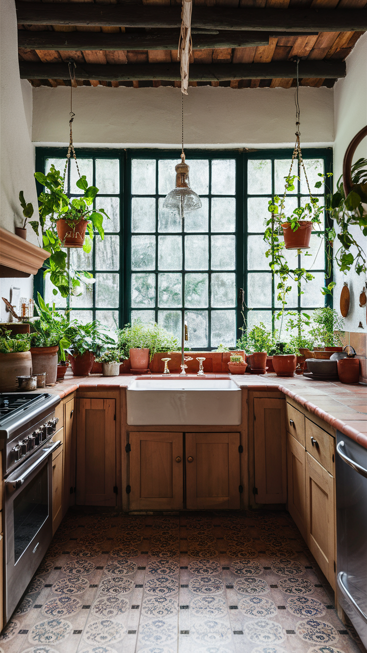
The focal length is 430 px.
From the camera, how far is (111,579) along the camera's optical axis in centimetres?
209

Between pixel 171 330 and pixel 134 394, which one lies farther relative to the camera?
pixel 171 330

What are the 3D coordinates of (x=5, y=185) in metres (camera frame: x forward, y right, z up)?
(2.47, -1.03, 0.81)

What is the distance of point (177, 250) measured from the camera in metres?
3.69

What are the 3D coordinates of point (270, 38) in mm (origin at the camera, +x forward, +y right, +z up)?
(3008, 611, 2022)

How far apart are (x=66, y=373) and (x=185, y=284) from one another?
1230mm

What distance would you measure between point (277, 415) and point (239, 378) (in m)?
0.43

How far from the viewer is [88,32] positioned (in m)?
2.96

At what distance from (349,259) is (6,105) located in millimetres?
2214

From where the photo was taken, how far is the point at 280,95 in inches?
141

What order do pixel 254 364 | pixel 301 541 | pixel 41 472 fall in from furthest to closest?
pixel 254 364 > pixel 301 541 > pixel 41 472

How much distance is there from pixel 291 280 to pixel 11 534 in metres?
2.82

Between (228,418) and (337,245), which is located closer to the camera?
(228,418)

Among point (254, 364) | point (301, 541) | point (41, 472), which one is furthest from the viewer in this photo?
point (254, 364)

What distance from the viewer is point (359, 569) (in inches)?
59.6

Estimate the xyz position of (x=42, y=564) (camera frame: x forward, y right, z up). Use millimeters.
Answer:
(2230, -735, -1242)

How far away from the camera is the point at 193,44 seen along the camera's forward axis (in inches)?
116

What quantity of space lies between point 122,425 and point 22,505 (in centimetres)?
105

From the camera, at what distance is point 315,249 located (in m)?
3.67

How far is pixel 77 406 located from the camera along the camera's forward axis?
2.85 metres

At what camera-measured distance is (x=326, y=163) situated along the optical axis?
367cm

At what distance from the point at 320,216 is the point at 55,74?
240 cm

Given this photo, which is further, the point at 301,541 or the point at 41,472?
the point at 301,541
